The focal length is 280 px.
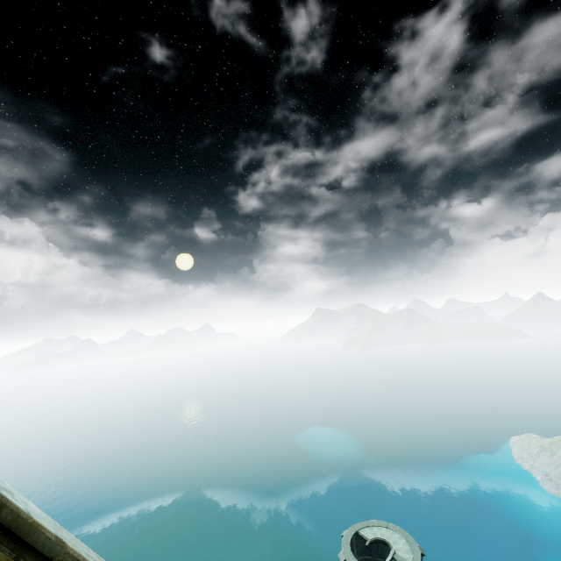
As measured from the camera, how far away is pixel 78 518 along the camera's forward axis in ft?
231

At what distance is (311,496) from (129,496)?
49971 mm

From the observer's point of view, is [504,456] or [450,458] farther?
[450,458]

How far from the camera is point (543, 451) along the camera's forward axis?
201ft

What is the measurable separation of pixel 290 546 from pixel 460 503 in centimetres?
3691

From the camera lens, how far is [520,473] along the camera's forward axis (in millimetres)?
59844

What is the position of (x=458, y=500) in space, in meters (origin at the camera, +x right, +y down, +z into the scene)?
(37.93, 46.92, 59.94)

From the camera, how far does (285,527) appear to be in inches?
2480

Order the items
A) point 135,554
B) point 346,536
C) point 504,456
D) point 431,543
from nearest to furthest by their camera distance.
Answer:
point 346,536 → point 431,543 → point 135,554 → point 504,456

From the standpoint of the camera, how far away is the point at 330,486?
241 feet

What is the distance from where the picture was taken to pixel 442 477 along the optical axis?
66562 mm

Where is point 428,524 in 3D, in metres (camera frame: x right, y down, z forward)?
(30.18, 49.88, 57.31)

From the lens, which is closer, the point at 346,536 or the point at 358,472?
the point at 346,536

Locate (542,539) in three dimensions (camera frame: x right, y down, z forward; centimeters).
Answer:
(4413, 4369, 4731)

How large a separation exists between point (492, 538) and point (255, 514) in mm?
48755

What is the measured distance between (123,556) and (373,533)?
62738 mm

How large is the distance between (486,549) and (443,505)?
11005 millimetres

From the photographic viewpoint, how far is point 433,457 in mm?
78312

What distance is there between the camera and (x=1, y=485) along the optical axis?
346 cm

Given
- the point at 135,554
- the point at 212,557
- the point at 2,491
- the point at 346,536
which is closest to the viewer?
the point at 2,491

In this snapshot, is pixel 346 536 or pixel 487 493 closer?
pixel 346 536

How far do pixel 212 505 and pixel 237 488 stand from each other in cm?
928

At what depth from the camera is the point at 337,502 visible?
69.2 metres
